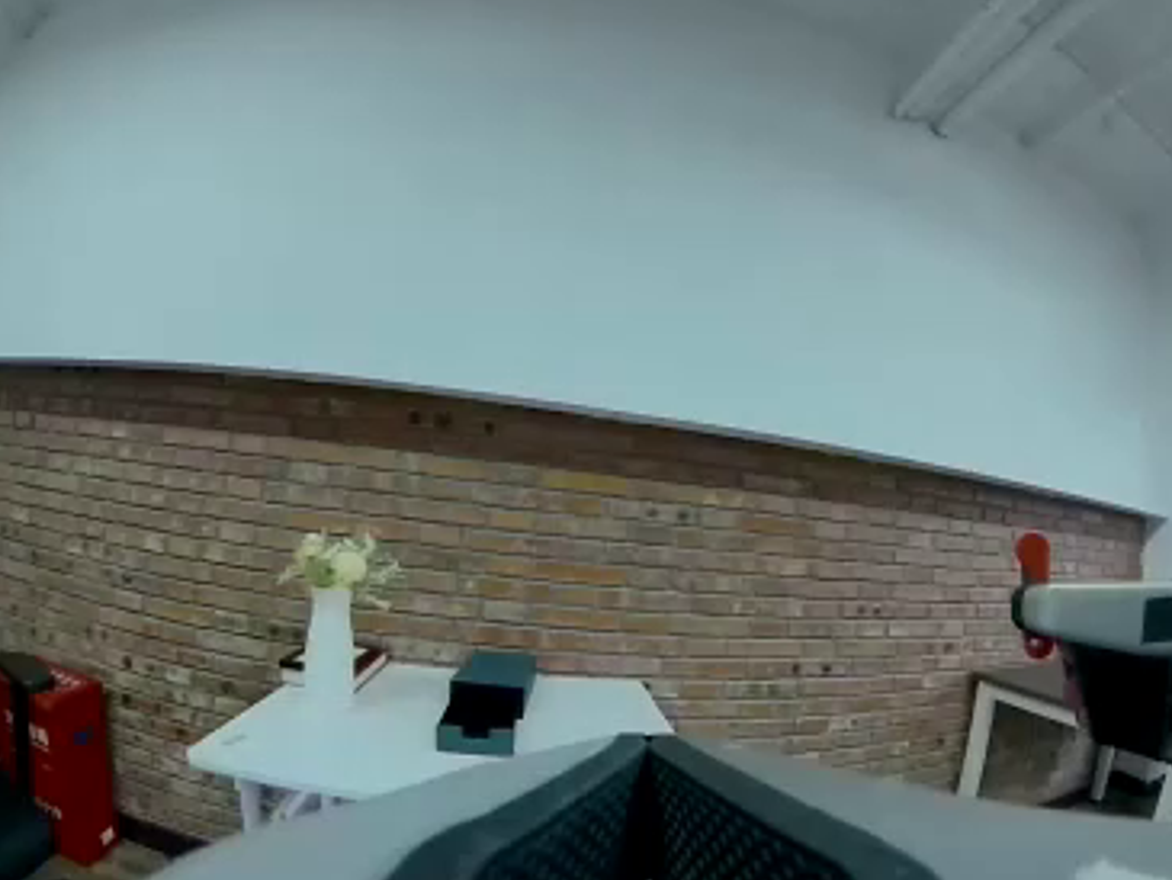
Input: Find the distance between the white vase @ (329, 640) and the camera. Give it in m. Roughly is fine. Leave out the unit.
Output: 0.77
